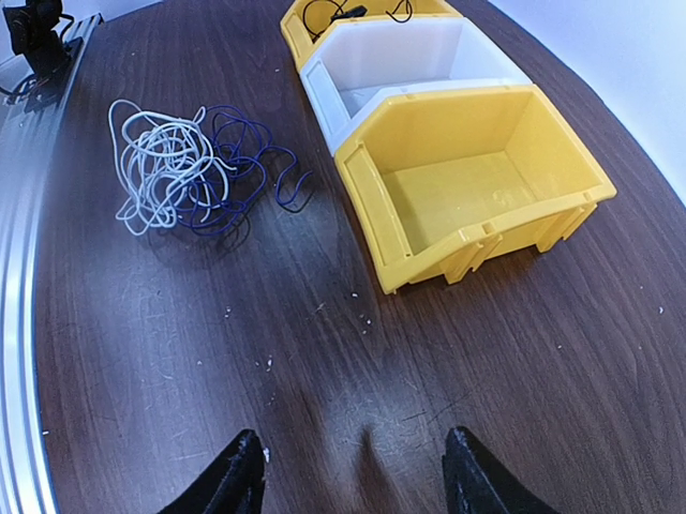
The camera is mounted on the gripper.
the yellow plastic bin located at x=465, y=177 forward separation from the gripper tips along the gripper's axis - 10 in
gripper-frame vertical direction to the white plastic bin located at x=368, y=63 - Up
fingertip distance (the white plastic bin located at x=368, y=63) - 14 in
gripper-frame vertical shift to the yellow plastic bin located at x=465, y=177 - Up 1 in
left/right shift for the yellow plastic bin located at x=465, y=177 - Right 4 in
